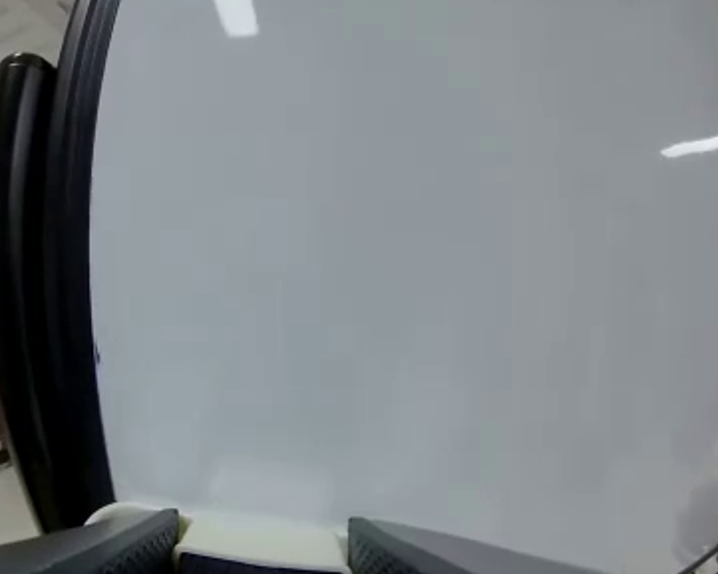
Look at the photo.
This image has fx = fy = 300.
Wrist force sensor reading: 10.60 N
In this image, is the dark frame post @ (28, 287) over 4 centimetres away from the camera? yes
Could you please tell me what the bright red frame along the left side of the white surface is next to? The frame along the left side is actually black, not red, and it is next to a black upright tube.
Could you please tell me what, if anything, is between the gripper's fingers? A cream-white object with a dark part
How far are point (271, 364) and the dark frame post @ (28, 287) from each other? 9 centimetres
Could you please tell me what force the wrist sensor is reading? The wrist force sensor is reading 10.60 N.
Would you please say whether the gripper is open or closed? The gripper is at least partly open, as its two fingers are apart.
